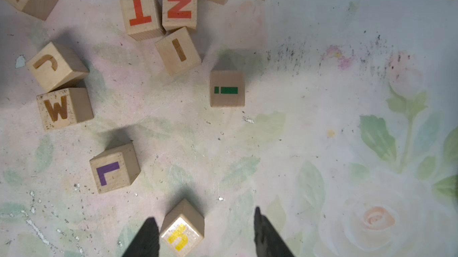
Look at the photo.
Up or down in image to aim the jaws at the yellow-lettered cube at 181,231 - down
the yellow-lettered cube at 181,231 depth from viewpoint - 19.9cm
